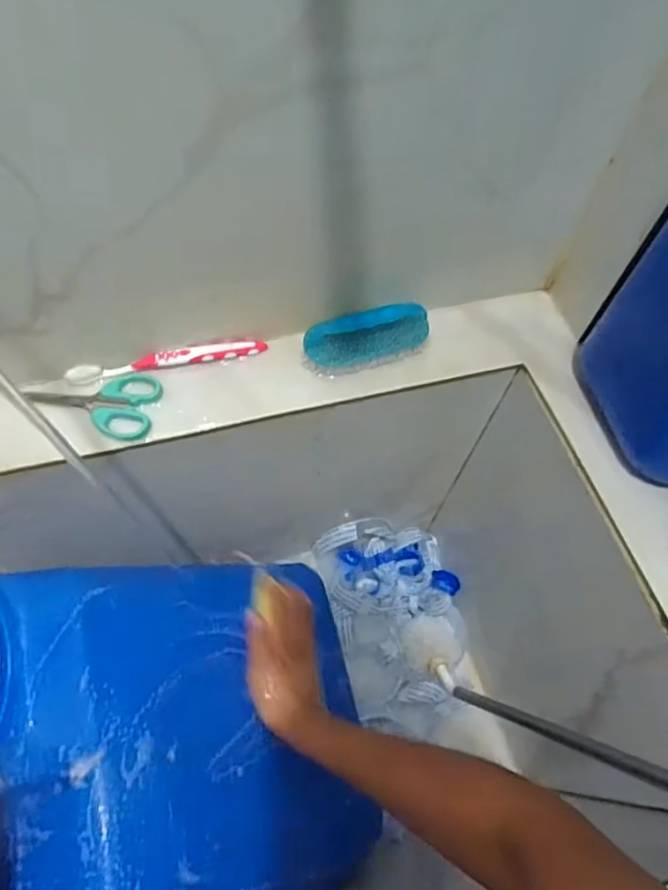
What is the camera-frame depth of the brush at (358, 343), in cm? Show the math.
Edge pixels: (303, 354), (428, 323)
Physical size parallel to the image plane ≈ 12.1 cm
Apparent size = √((428 - 303)² + (354 - 323)²) = 129 px
Focal length ≈ 570 px
Depth = focal length × physical size / apparent size = 570 × 12.1 / 129 = 53.5 cm
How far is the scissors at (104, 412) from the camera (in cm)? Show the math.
Edge pixels: (29, 399), (160, 382)
Physical size parallel to the image plane ≈ 11.7 cm
Apparent size = √((160 - 29)² + (399 - 382)²) = 132 px
Depth = focal length × physical size / apparent size = 570 × 11.7 / 132 = 50.5 cm
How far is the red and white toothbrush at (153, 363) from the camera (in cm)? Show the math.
Edge pixels: (64, 378), (266, 343)
Physical size parallel to the image plane ≈ 19.1 cm
Apparent size = √((266 - 64)² + (378 - 343)²) = 205 px
Depth = focal length × physical size / apparent size = 570 × 19.1 / 205 = 53.1 cm
